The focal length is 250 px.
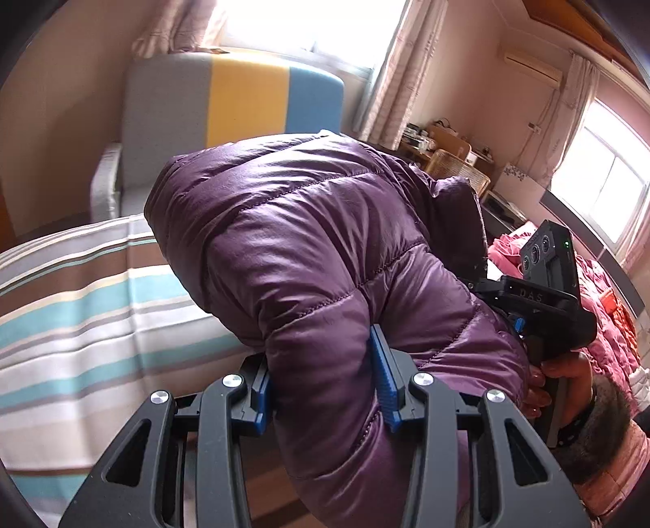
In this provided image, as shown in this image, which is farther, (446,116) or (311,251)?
(446,116)

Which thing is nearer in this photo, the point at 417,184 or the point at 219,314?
the point at 219,314

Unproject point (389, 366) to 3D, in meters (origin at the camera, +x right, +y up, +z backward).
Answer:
(0.026, -0.037, -0.091)

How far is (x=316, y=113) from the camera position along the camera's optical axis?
1069mm

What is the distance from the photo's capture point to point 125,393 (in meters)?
0.14

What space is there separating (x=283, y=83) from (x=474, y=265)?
1.12 meters

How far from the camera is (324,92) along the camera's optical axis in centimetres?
102.7

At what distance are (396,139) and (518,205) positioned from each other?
1.54 meters

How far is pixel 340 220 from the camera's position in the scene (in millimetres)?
128

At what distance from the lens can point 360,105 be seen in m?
1.41

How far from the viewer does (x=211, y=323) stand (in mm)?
230

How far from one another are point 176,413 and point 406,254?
150 millimetres

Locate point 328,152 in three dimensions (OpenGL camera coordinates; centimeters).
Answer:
(0.3, 8.4, -15.9)

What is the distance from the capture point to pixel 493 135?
6.275 ft

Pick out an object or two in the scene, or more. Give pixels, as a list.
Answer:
- striped sheet (89, 309)

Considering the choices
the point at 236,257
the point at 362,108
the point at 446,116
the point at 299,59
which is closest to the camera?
the point at 236,257

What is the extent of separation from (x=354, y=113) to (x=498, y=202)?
5.540 ft

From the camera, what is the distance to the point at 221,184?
11.8 cm
